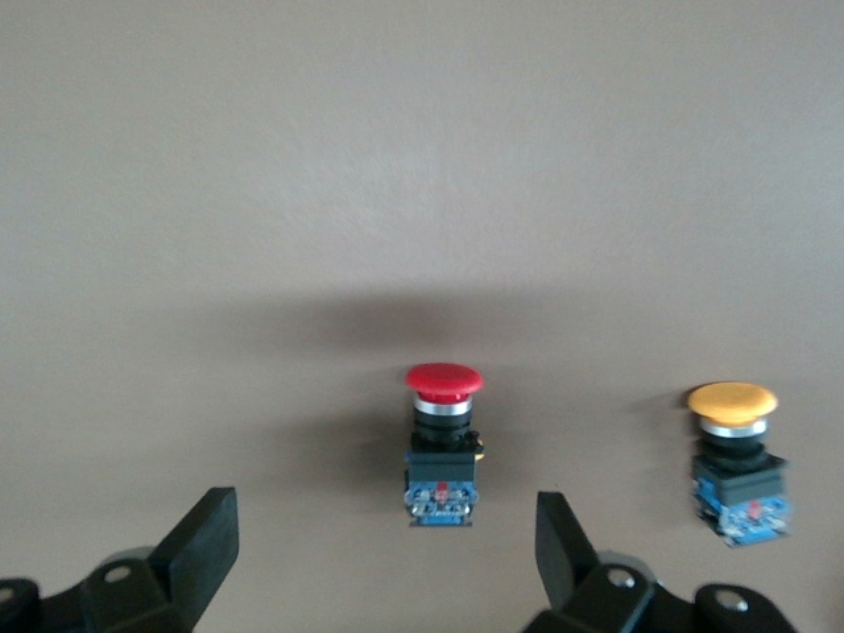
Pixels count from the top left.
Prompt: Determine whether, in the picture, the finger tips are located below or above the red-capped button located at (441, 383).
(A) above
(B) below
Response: B

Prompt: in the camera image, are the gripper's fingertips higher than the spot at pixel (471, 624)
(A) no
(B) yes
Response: B

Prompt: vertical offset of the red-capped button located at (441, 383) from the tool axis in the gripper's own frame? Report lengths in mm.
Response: 17 mm up

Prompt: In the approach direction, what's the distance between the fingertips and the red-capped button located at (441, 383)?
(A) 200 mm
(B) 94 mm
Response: B

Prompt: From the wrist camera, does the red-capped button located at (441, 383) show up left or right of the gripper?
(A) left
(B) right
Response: B

